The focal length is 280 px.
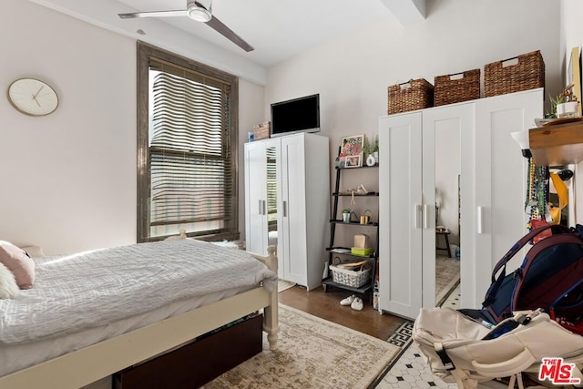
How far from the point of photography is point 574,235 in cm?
104

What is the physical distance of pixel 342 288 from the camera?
3.24 m

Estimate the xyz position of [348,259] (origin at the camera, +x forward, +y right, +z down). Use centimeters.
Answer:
(355, 73, 82)

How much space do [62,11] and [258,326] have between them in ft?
10.8

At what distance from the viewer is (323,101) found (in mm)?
3781

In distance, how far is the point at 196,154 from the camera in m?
3.65

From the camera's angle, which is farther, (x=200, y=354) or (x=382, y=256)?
(x=382, y=256)

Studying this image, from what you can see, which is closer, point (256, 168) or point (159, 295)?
point (159, 295)

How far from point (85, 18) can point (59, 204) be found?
1.80 meters

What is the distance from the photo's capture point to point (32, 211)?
2.45m

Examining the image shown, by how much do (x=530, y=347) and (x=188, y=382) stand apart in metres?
1.74

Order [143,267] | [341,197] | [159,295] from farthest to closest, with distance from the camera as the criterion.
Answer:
[341,197] > [143,267] > [159,295]

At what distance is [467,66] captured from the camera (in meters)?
2.68

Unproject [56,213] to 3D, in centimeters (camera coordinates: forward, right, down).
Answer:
(257, -218, 18)

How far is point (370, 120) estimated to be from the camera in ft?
11.0

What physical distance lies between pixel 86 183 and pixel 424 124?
328 centimetres

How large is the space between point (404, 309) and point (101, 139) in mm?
3448

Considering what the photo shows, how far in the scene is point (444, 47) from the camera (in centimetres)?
281

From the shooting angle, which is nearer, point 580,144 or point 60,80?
point 580,144

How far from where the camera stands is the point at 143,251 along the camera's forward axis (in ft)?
7.58

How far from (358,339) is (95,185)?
2.90 meters

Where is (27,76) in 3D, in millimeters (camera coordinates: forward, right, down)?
(2436, -2307, -1028)

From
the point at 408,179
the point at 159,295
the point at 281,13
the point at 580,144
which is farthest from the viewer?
the point at 281,13
